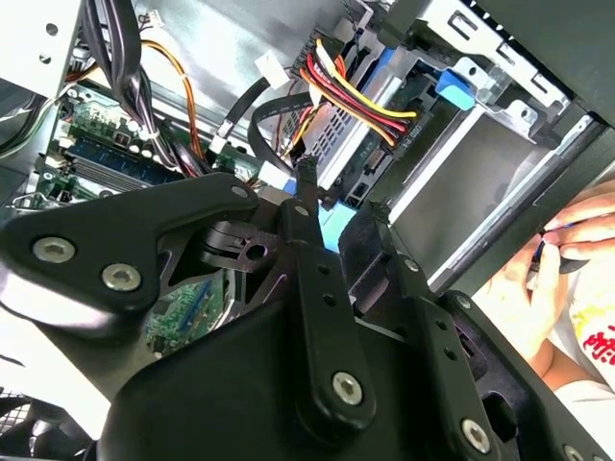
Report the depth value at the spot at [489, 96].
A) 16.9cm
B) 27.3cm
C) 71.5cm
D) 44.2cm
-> A
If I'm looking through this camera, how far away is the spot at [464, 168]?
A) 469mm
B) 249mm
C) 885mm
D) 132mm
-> B
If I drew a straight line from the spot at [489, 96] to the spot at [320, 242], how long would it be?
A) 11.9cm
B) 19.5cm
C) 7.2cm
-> A
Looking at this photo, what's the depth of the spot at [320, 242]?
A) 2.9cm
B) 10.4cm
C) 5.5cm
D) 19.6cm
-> B
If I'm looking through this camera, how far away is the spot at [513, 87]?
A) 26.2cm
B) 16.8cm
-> B
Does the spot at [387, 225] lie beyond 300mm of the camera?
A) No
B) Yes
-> A
